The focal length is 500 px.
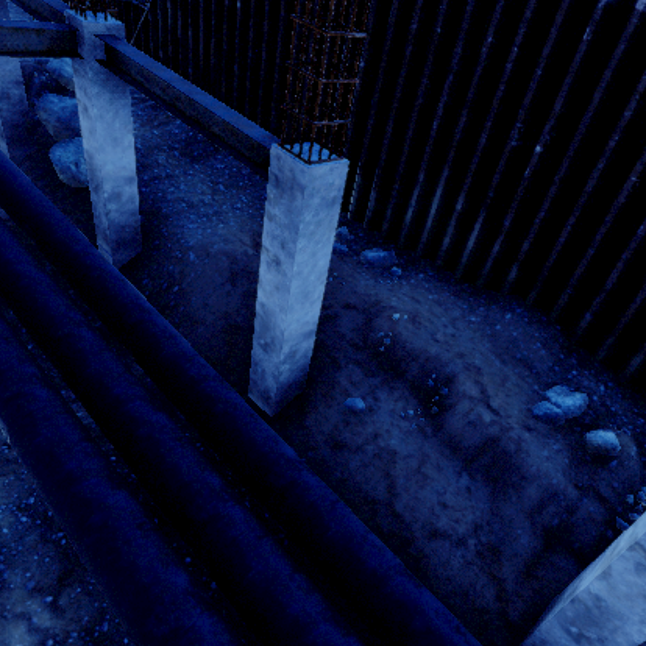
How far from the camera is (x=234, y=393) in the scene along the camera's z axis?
655 centimetres

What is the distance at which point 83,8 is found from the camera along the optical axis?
25.6ft

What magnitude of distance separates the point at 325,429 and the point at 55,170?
31.0 feet

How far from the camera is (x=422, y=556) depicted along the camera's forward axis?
6097 millimetres

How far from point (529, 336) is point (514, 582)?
3.96m

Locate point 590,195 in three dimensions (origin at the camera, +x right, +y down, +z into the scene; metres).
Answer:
(4.13, -1.95, 7.30)

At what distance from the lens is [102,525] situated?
4.97m

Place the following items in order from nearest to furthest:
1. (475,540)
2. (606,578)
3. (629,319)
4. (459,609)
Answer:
(606,578) < (459,609) < (475,540) < (629,319)

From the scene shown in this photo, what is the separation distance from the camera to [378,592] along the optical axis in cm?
478

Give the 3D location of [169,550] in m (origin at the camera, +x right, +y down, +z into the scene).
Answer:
(-1.45, 2.20, 4.95)

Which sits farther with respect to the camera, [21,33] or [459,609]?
[21,33]

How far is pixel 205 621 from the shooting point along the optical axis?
4.41 meters

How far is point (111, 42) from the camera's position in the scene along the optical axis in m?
7.84

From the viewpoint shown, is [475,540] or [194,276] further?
[194,276]

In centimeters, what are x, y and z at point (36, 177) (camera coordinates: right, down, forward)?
(-644, -330, 1244)

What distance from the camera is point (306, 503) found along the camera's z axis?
5.41 metres

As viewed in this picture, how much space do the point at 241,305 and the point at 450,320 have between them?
379 centimetres

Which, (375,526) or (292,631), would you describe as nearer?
(292,631)

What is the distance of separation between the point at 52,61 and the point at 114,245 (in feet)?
28.9

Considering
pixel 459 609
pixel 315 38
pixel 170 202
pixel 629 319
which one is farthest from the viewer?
pixel 170 202

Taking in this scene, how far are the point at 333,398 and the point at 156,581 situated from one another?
3.70 metres

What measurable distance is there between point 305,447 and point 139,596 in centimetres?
311

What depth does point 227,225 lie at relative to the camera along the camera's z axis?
426 inches
